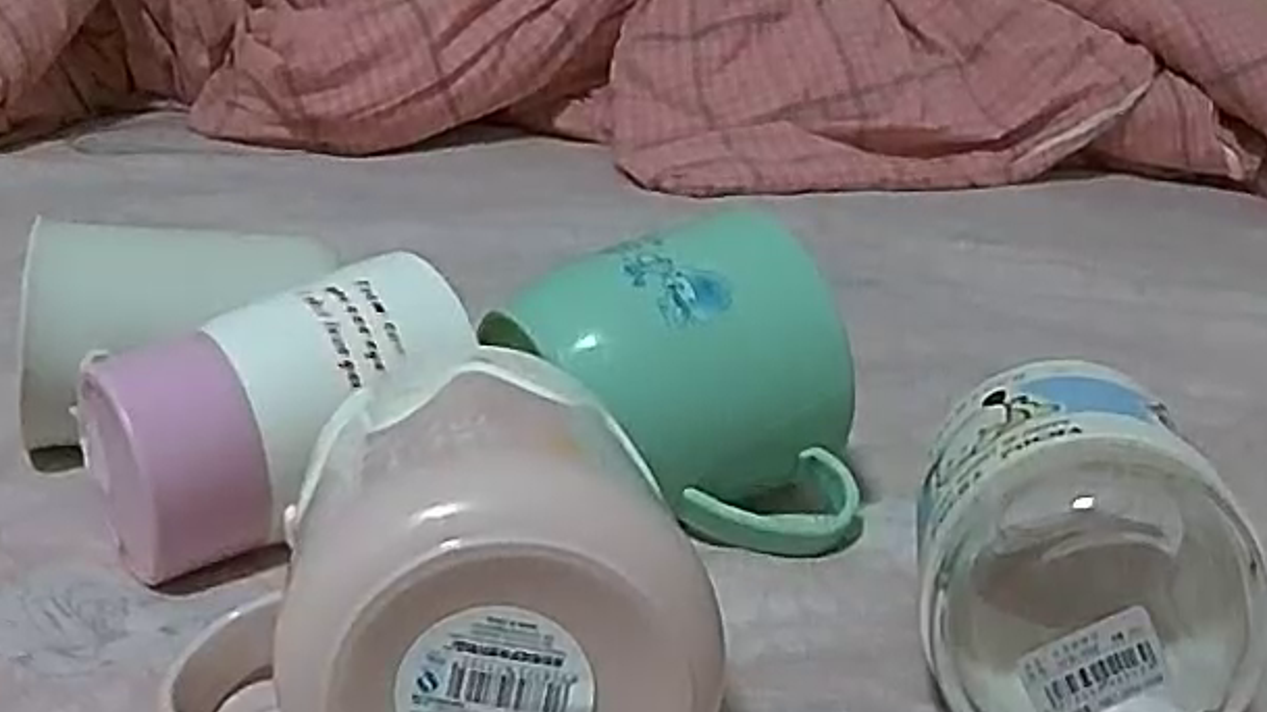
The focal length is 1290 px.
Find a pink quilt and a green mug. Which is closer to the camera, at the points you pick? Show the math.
Pink quilt: at (754, 32), depth ≈ 99.2 cm
Green mug: at (708, 342), depth ≈ 36.2 cm
Depths: 36.2 < 99.2
Closer to the camera: green mug
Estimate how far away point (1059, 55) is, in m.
1.008
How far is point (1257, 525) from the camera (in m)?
0.432
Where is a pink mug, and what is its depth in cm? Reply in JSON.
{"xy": [487, 652], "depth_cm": 21.5}
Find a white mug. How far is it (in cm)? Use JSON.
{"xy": [94, 286], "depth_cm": 36.0}
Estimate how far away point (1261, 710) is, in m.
0.317
